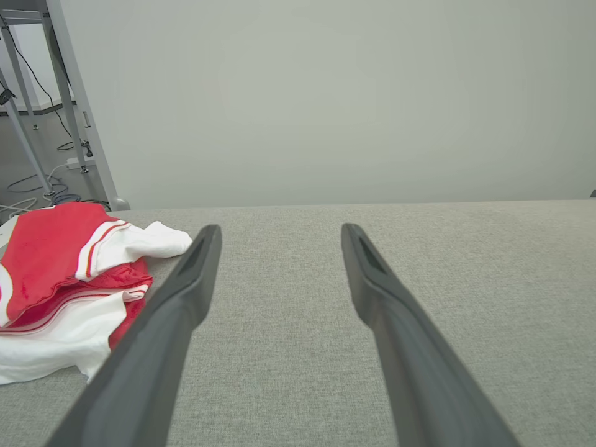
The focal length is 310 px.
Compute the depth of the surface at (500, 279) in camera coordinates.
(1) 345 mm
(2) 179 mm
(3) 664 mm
(1) 345 mm
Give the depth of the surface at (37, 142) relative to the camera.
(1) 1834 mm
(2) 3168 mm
(1) 1834 mm
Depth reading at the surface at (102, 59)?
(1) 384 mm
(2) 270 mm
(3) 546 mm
(3) 546 mm
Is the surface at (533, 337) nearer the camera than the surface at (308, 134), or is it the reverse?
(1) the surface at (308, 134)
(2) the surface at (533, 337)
(2) the surface at (533, 337)
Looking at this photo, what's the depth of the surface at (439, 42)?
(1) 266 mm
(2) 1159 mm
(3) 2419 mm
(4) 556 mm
(4) 556 mm
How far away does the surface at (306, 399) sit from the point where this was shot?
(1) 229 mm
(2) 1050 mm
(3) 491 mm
(1) 229 mm
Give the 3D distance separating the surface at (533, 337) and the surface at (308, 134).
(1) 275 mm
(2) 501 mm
(2) 501 mm
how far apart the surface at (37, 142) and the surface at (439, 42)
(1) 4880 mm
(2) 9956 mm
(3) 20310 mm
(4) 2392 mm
(4) 2392 mm
